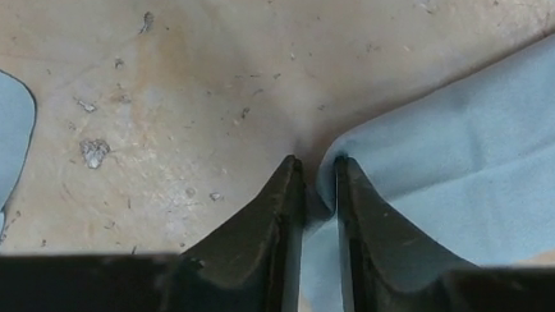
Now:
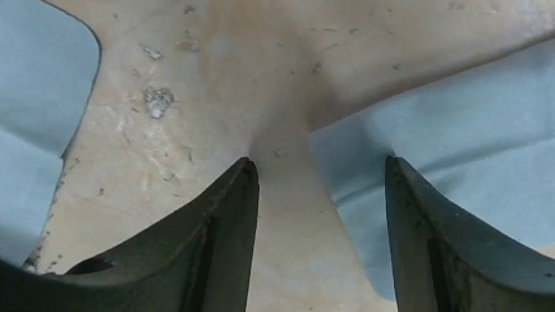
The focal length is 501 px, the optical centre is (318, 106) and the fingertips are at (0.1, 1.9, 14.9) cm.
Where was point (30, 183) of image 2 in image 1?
out of view
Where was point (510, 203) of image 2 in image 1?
[445, 234]
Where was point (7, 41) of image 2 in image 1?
out of view
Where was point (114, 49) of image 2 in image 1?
[49, 103]
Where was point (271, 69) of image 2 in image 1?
[201, 116]
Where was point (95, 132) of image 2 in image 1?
[35, 185]
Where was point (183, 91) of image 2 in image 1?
[118, 140]
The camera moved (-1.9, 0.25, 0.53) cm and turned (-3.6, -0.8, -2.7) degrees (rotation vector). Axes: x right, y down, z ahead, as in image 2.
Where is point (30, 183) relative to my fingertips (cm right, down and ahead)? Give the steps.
Match in image 1: out of view, so can't triangulate
Depth ≈ 15.5 cm
Right of the camera = (x − centre x) × depth / focal length = (30 − 318) × 15.5 / 501 = -8.9 cm
Down from the camera = (y − centre y) × depth / focal length = (183 − 106) × 15.5 / 501 = 2.4 cm
Offset = (right, down, depth) − fingertips = (-8.9, 2.4, 15.5) − (0.1, 1.9, 14.9) = (-9.0, 0.5, 0.6) cm
Between the fingers? no
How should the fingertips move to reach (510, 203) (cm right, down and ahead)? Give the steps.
Match in image 1: (445, 234)
Lens distortion: small
Corrected for the turn = (445, 234) rotated by (3.6, 0.8, 2.7) degrees = (445, 207)
Shift in x = 445 − 510 = -65 px
Pixels from centre = 445 − 318 = 127 px
Depth = (focal length × move right − pixels from centre × move ahead) / shift = (501 × (-1.9) − 127 × 0.53) / (-65) = (-951.9 − 67.31) / (-65) = -1019.21 / (-65) = 15.7 cm
Right of the camera = (x − centre x) × depth / focal length = (510 − 318) × 15.7 / 501 = 6.0 cm
Down from the camera = (y − centre y) × depth / focal length = (203 − 106) × 15.7 / 501 = 3.0 cm
Offset = (right, down, depth) − fingertips = (6.0, 3.0, 15.7) − (0.1, 1.9, 14.9) = (5.9, 1.1, 0.8) cm
Between the fingers? no
